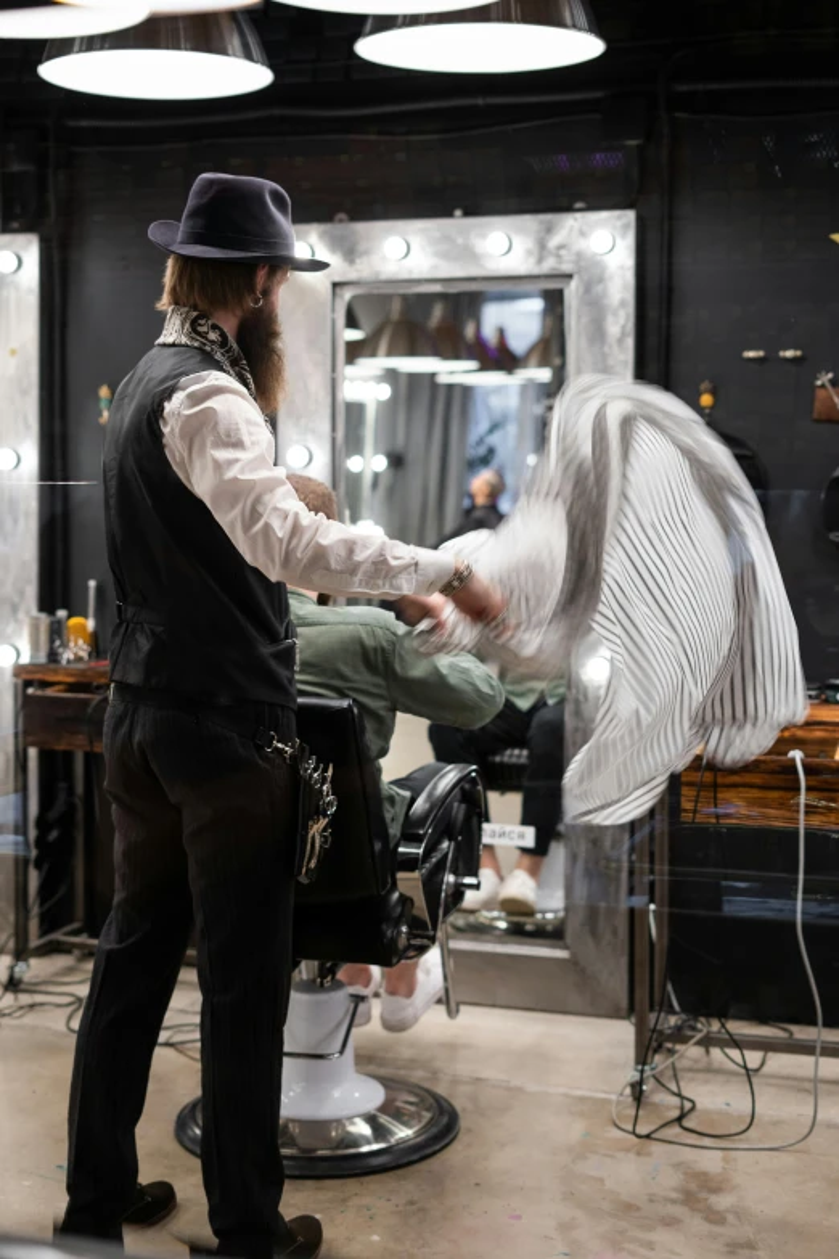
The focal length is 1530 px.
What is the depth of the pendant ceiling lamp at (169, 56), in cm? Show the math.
Edges: (36, 68), (265, 54)
True size ≈ 38.8 cm
Size in pixels = √((265 - 36)² + (68 - 54)²) = 229 px
Distance from the camera = focal length · true size / size in pixels = 1530 · 38.8 / 229 = 259.2 cm
